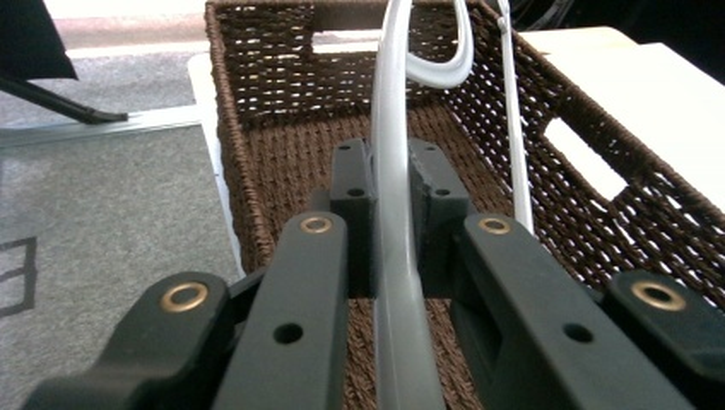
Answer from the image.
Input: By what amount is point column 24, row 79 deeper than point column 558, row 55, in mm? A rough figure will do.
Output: Something like 381mm.
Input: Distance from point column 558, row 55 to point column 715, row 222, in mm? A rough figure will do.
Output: 450mm or so.
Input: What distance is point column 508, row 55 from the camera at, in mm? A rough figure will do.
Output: Maybe 334mm.
